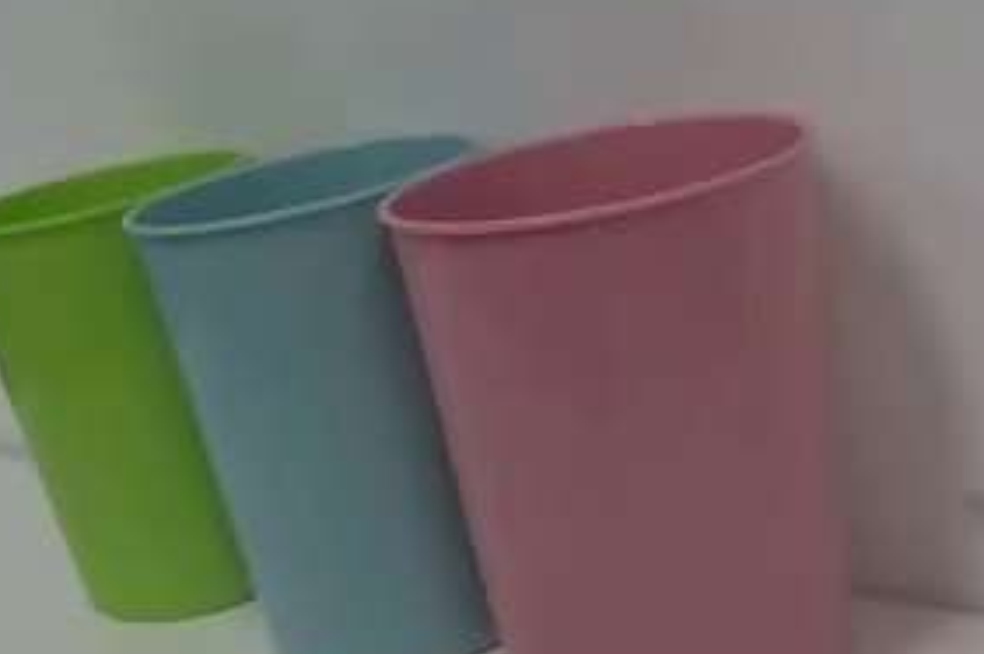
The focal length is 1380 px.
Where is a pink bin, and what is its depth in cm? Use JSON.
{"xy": [632, 389], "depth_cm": 47.7}
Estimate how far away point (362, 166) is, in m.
0.68
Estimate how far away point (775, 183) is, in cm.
46.5
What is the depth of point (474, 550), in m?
0.57
